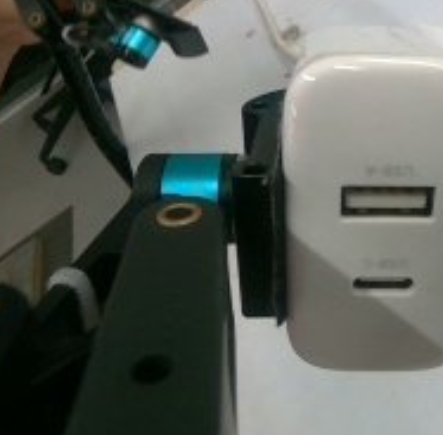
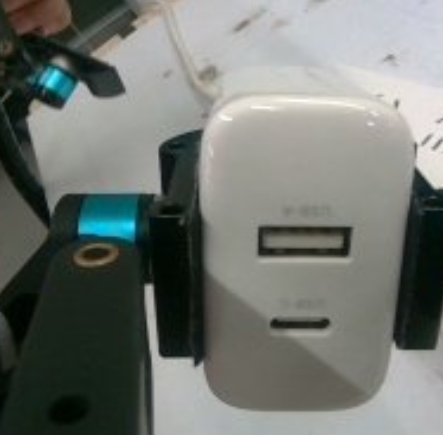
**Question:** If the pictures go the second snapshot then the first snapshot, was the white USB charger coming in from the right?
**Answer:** no

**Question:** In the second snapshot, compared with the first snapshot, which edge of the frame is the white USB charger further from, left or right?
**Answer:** right

